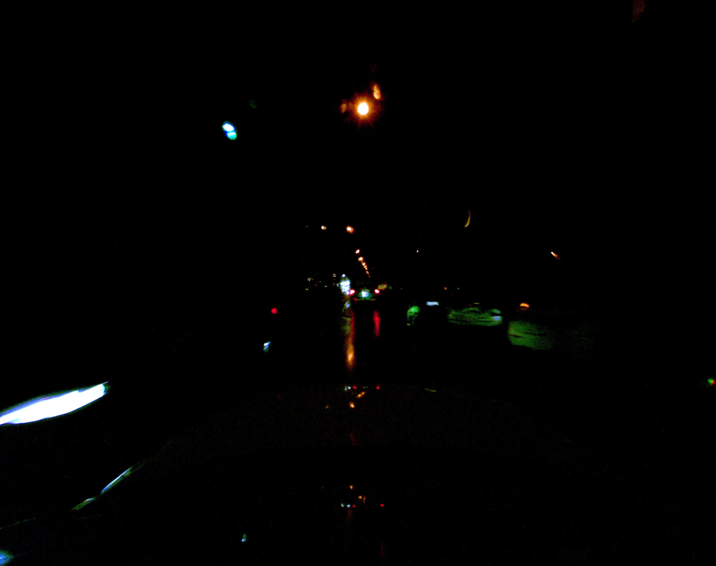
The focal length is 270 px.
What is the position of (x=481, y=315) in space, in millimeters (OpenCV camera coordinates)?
(2935, 837, 6608)

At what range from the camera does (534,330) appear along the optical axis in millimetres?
4321

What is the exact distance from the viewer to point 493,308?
21.1 ft

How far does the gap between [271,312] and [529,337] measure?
5.16 metres

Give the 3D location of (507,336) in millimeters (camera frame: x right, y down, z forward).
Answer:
(2501, 946, 4643)

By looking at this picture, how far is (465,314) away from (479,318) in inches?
18.0

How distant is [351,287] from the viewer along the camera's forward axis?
56.6 feet

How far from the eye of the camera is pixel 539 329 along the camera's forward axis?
429 centimetres

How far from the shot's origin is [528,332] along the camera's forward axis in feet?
14.4

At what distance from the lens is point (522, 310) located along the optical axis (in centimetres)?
451

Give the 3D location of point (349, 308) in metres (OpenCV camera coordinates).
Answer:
(-0.77, 1.51, 14.97)

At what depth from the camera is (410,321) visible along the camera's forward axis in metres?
8.93

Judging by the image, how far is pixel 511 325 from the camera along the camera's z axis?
4.67m

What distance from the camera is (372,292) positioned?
678 inches

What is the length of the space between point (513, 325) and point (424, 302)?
531 cm
